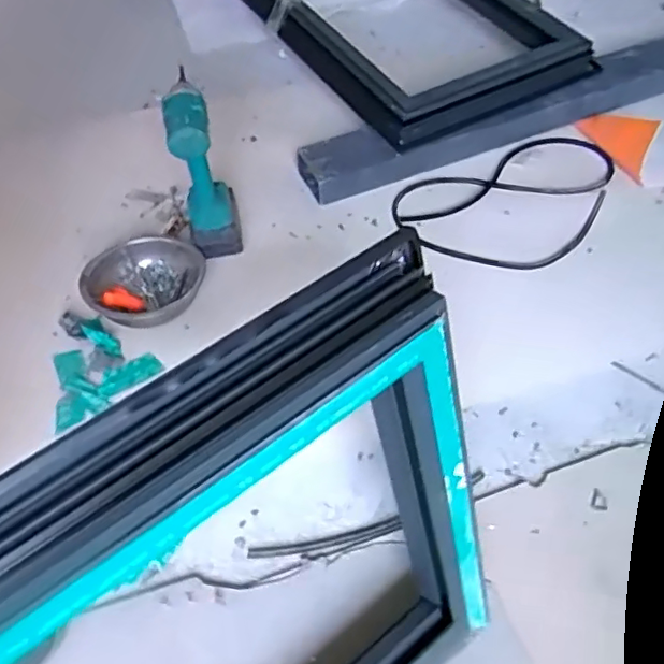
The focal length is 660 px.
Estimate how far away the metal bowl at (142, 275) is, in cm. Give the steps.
Endpoints: (78, 281), (202, 281)
Actual size ~ 19.1 cm
Size in the image = 202 - 78 = 124 px
Distance from the camera = focal length * actual size / size in the image = 660 * 19.1 / 124 = 101.7 cm
